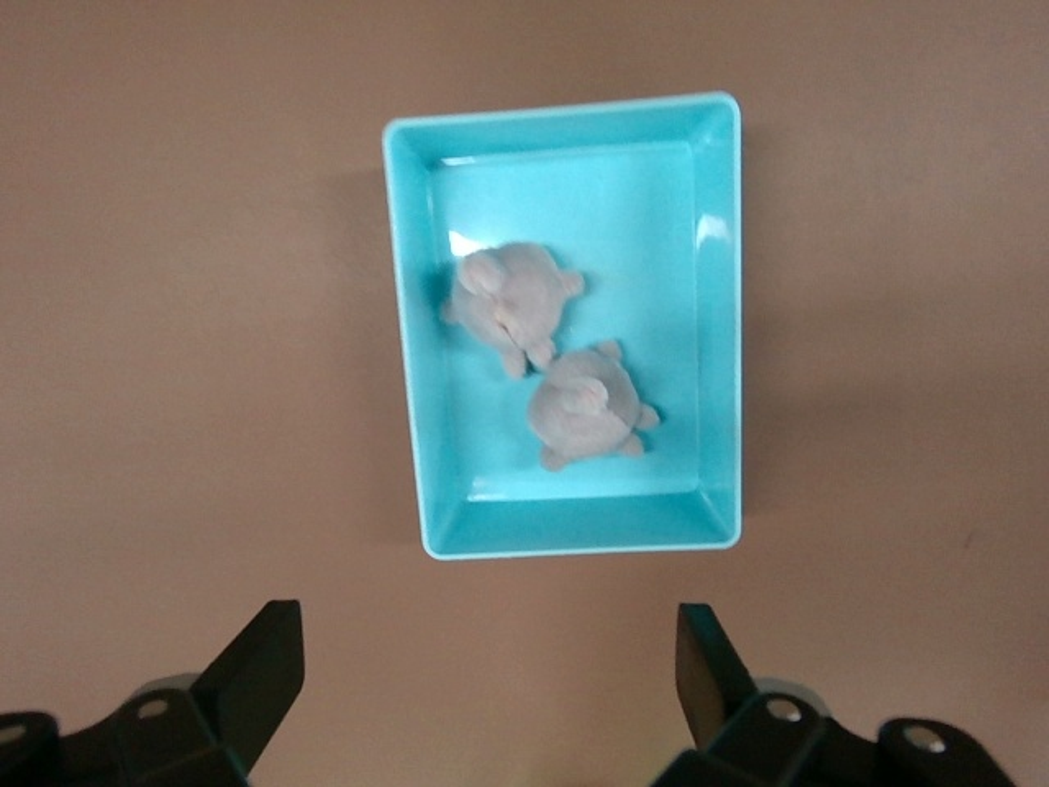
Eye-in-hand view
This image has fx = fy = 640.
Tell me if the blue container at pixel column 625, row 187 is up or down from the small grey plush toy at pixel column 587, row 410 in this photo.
Up.
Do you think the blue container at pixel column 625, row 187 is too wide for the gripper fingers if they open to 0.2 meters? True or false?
True.
